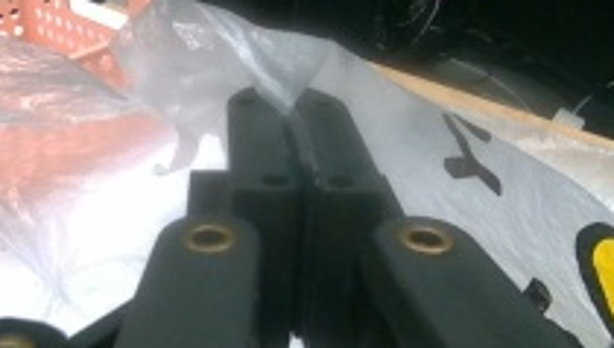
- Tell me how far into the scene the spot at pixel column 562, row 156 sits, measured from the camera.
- 0.40 metres
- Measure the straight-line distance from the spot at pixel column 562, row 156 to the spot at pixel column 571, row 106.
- 1.49 metres
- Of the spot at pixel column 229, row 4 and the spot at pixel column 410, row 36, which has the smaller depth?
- The spot at pixel column 229, row 4
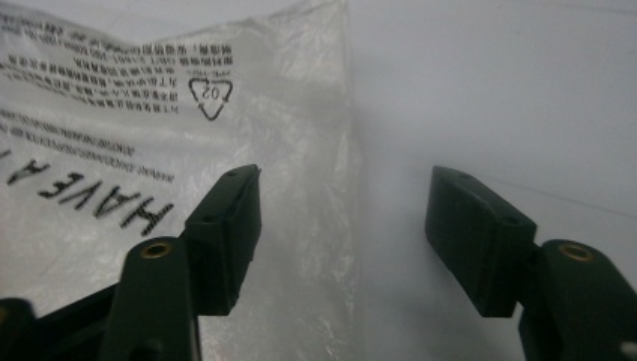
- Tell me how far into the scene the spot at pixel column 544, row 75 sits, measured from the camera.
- 0.13 metres
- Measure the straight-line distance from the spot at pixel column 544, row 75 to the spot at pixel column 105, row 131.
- 0.18 metres
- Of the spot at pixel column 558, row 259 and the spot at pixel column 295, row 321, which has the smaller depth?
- The spot at pixel column 558, row 259
